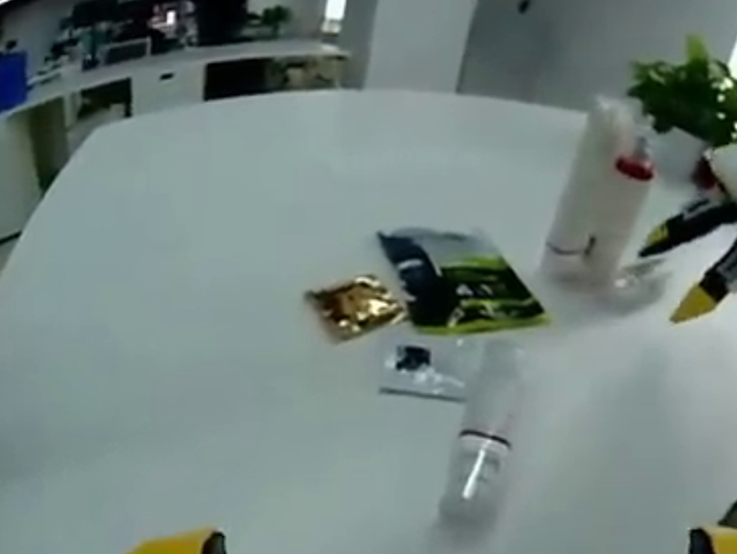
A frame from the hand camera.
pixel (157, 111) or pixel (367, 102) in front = Pixel (367, 102).
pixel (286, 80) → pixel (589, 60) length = 263.0 centimeters.
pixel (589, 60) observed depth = 236.9 centimeters.
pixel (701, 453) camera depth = 22.3 centimeters.
